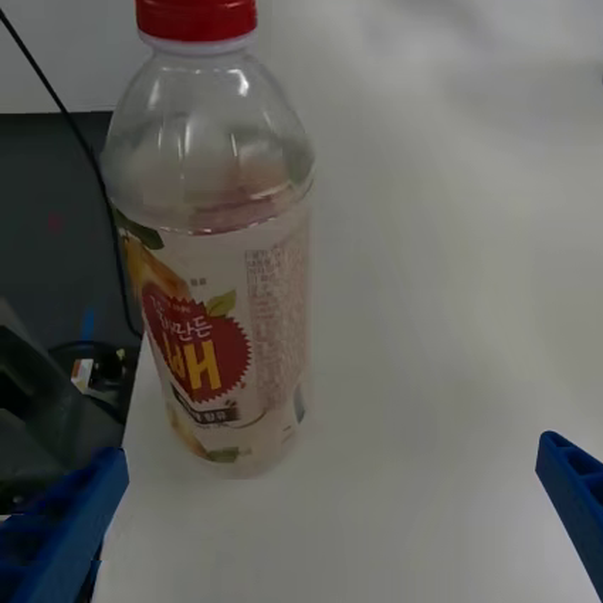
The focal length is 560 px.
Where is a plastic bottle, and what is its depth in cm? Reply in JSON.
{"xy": [209, 182], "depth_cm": 15.3}
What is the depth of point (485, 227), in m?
0.407
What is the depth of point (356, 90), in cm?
56.2
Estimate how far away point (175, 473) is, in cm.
24.9
